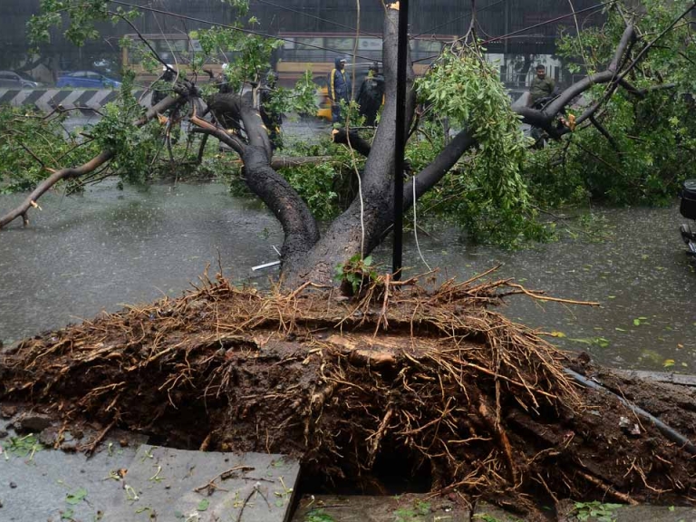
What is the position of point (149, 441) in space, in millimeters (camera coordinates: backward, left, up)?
(-3773, 931, -848)

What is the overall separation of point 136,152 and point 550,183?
17.0ft

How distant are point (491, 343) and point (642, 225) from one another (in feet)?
21.0

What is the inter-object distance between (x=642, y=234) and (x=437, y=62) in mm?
3433

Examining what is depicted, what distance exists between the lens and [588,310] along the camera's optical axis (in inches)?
250

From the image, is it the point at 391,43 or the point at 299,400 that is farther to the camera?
the point at 391,43

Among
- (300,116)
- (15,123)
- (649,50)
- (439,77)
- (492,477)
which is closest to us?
(492,477)

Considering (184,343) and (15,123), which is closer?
(184,343)

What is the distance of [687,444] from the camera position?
11.6 ft

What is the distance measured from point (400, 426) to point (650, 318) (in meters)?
3.35

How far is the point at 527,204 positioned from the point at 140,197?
600 cm

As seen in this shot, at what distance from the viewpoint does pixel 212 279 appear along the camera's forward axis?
696 centimetres

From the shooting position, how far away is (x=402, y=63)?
4678 mm

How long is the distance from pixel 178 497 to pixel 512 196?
468cm

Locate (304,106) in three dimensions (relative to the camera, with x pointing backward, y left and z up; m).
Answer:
(-9.55, 0.52, 1.85)

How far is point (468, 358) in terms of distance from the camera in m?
3.61

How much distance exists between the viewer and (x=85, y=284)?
22.7 feet

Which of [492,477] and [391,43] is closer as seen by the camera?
[492,477]

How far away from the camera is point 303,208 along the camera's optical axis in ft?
24.8

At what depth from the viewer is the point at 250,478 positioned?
3254 mm

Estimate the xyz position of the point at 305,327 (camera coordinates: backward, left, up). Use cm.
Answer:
(-385, 20, -32)

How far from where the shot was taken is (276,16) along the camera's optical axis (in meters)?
15.1

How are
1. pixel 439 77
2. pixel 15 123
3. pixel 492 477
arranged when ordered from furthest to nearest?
pixel 15 123 > pixel 439 77 > pixel 492 477
